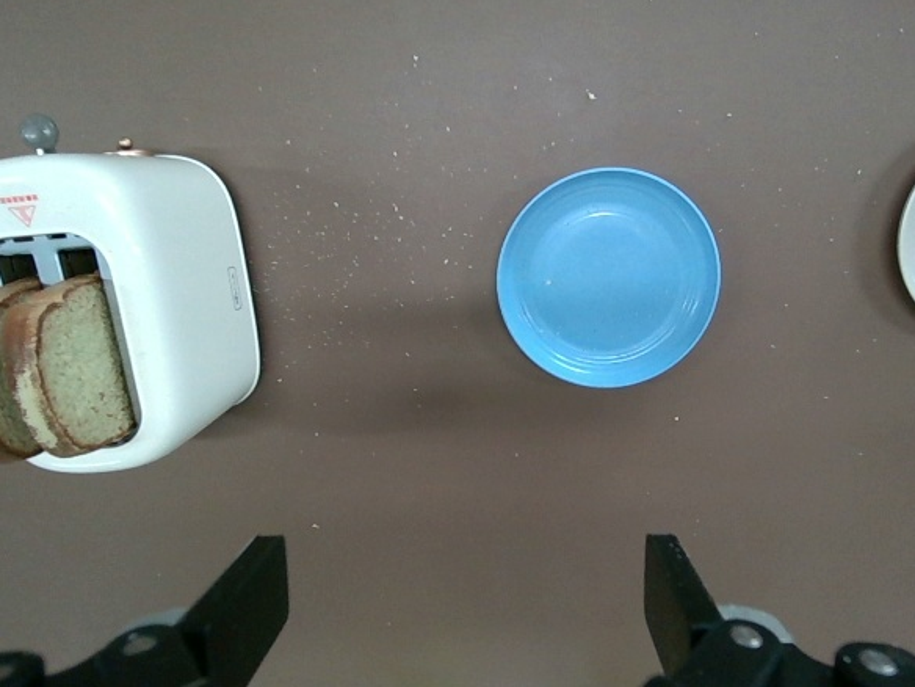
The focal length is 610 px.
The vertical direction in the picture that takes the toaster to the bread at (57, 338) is down.
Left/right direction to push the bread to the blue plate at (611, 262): right.
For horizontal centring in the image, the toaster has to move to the right.
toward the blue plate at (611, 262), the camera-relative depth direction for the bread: farther
